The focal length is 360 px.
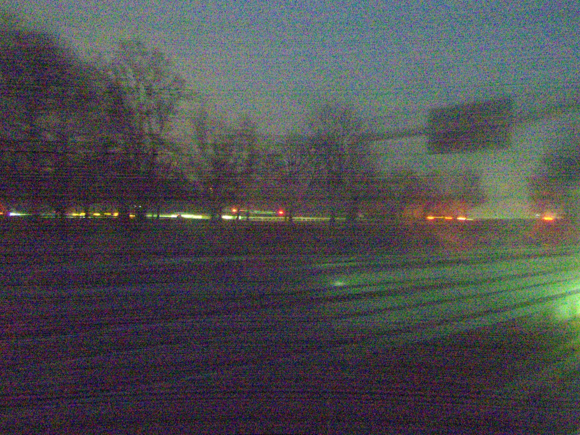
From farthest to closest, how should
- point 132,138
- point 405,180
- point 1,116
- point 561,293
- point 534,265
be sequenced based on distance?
point 405,180 → point 132,138 → point 1,116 → point 561,293 → point 534,265

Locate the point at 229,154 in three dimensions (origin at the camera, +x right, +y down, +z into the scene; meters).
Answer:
(-3.99, -3.95, 23.28)

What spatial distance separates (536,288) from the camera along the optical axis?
14.2 ft

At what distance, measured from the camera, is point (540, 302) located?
434 cm

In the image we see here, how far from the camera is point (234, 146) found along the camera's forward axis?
22.7m

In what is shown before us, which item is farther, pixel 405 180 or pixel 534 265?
pixel 405 180

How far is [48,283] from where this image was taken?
10.9 meters

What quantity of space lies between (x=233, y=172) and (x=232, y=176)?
152cm

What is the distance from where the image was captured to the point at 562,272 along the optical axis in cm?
479

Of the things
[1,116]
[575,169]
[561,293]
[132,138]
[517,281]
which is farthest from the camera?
[575,169]

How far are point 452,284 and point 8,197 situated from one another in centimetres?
1728

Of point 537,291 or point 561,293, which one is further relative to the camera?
point 561,293

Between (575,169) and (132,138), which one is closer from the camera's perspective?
(132,138)

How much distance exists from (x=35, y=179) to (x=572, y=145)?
224 feet

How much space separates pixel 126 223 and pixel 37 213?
25.8 m

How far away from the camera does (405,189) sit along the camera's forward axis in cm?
7266

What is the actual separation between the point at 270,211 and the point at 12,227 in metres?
48.3

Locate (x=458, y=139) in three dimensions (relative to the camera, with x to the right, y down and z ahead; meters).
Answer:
(8.97, -4.02, 19.57)

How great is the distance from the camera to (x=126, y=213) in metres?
45.1

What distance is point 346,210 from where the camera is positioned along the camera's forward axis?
23269 mm

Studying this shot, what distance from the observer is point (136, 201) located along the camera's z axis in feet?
127

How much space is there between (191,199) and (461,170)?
51.8 meters

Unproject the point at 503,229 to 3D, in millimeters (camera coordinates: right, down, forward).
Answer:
(23644, 1304, 40872)
